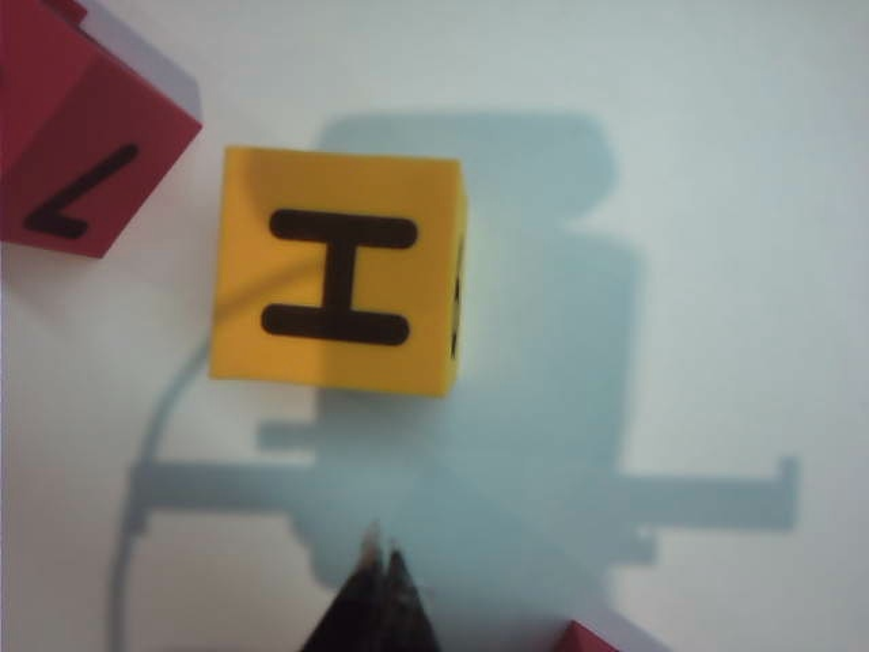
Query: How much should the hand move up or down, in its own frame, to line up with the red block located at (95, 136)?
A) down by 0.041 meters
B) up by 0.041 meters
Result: B) up by 0.041 meters
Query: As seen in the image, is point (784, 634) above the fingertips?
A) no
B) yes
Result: A) no
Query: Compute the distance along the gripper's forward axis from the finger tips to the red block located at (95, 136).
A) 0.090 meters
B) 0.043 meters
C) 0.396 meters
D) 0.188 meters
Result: A) 0.090 meters
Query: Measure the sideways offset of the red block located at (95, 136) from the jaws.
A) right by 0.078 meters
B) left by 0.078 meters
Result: B) left by 0.078 meters
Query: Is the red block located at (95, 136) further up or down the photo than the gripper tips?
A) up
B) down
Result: A) up
